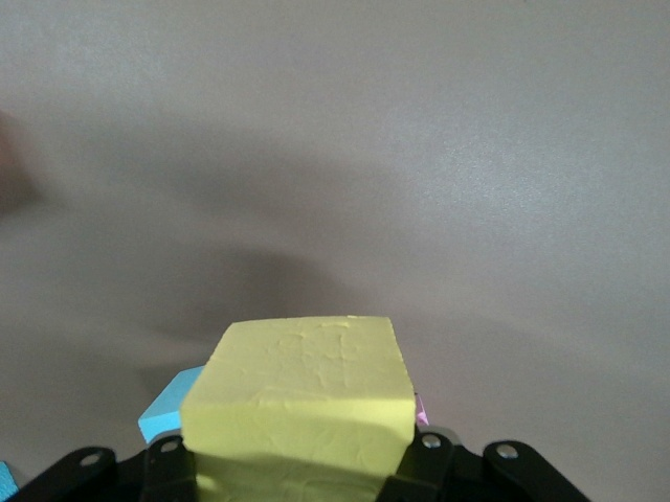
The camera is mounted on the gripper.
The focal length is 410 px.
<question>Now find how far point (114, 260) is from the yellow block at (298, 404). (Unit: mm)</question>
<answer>about 221 mm</answer>
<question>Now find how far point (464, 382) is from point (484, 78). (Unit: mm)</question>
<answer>about 194 mm</answer>
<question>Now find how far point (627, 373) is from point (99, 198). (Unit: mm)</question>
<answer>about 369 mm</answer>
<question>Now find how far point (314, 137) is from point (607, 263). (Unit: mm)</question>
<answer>about 200 mm</answer>
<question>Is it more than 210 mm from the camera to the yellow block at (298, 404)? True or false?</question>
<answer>false</answer>
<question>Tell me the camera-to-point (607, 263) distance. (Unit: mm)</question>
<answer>about 253 mm</answer>
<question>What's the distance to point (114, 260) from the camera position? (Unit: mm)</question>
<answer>about 274 mm</answer>
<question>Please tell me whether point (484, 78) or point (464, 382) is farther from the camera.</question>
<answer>point (464, 382)</answer>
